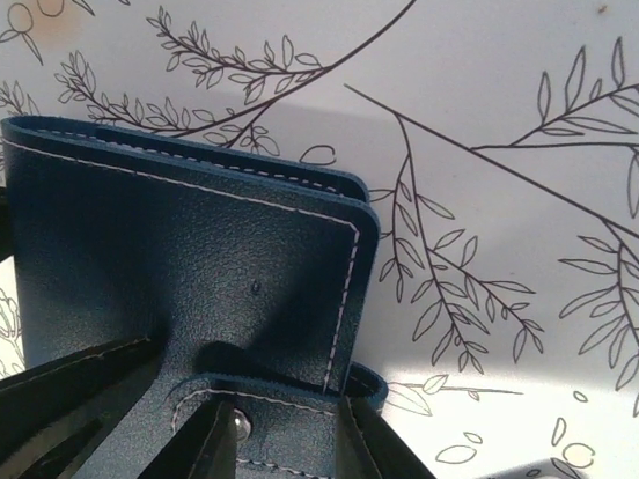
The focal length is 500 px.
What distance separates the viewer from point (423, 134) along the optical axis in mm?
88

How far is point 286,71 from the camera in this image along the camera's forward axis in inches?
3.54

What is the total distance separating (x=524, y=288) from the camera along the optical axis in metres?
0.09

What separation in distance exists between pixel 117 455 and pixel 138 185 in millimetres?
68

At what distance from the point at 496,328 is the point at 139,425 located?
79 mm

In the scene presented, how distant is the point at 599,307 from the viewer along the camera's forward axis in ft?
0.30

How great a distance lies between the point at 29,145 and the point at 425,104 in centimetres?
7.4

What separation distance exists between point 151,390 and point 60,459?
0.02 meters

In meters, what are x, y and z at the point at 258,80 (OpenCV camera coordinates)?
(-0.011, -0.029, 0.092)

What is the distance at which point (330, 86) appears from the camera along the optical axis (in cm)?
8.9

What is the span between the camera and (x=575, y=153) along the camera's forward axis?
0.08 m

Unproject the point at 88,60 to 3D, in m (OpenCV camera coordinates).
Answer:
(-0.047, -0.037, 0.098)

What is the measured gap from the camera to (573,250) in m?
0.09

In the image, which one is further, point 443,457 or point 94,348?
point 443,457

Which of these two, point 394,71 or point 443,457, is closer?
point 394,71

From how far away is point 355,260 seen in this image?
8.4 cm

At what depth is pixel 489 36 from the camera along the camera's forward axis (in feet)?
0.27

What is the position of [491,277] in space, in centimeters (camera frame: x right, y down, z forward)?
(3.1, 0.7, 9.4)

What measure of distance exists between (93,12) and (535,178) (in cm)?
8.8

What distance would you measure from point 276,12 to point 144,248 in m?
0.05
